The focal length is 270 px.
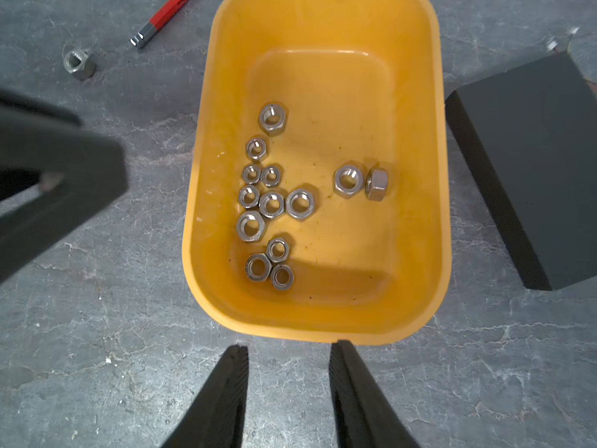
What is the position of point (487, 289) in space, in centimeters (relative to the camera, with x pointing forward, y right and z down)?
(22.5, 15.2, 4.9)

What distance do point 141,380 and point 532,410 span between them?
0.301 meters

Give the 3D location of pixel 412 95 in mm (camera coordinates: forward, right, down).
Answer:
(213, 89, -95)

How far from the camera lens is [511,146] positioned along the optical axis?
21.7cm

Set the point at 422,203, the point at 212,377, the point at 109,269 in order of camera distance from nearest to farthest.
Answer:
the point at 212,377 → the point at 422,203 → the point at 109,269

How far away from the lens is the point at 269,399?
21.4 cm

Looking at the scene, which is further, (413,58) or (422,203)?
(413,58)

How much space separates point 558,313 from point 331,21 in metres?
0.290

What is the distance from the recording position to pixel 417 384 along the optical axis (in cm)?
21.4

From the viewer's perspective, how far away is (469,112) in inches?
8.74

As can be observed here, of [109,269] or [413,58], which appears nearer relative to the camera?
[413,58]

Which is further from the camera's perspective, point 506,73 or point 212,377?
point 506,73

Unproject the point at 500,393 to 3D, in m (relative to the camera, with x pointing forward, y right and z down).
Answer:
(0.213, 0.152, 0.119)

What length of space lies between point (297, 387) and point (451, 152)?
22.6 cm

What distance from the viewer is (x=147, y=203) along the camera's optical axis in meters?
0.244

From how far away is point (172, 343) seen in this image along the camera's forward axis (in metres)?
0.223

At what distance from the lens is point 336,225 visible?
0.764ft

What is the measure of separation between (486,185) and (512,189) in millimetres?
19

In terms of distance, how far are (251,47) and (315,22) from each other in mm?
60

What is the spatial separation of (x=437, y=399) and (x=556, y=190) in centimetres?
17.3

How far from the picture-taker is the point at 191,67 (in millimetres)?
267

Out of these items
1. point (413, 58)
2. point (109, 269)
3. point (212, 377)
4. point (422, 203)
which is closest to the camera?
point (212, 377)

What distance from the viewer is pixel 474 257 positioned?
0.229 meters
